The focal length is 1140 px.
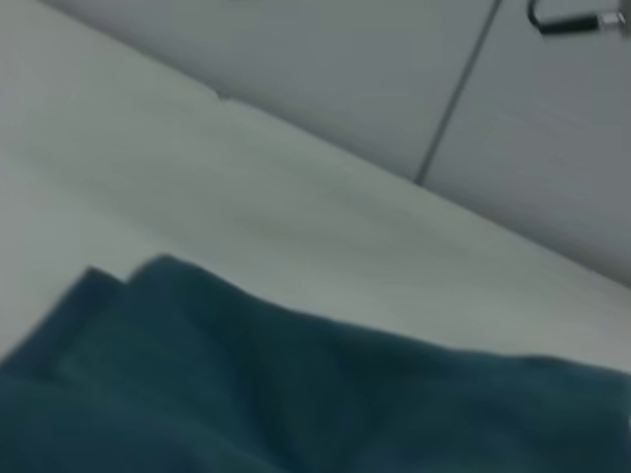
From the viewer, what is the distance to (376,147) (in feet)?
3.176

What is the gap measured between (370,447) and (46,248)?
0.218 metres

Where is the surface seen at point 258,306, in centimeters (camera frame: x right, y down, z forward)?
(-2.4, 2.9, 47.1)

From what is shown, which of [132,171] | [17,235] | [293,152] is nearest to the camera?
[17,235]

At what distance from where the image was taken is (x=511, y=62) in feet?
2.985

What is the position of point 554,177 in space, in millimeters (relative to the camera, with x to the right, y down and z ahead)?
(185, -47, 912)

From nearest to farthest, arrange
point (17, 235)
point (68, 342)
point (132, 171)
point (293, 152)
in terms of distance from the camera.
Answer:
point (68, 342) < point (17, 235) < point (132, 171) < point (293, 152)

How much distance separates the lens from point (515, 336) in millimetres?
708

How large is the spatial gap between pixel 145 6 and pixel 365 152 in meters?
0.254

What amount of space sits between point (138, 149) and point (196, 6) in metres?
0.285

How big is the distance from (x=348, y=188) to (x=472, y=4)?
183 mm

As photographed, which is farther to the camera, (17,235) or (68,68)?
(68,68)

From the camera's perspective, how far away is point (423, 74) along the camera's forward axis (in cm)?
94.2

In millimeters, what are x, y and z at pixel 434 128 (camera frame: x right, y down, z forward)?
(97, -89, 947)

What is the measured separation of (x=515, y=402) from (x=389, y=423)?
0.174 ft

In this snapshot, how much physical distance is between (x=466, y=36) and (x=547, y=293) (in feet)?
0.764

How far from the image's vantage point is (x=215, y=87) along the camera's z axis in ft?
3.361

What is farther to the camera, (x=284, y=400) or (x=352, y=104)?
(x=352, y=104)

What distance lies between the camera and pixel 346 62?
38.13 inches

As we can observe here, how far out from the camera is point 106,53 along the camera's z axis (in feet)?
3.254

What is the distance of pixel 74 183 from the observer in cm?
67.8

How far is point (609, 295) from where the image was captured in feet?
2.815
